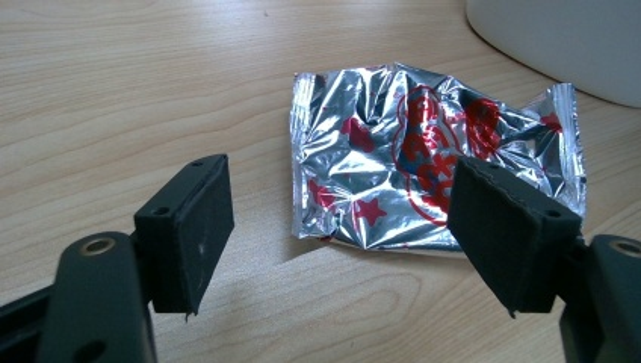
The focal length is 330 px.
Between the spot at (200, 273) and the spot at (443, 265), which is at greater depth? spot at (443, 265)
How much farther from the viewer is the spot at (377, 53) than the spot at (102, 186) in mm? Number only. 86
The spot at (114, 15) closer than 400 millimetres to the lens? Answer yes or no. yes
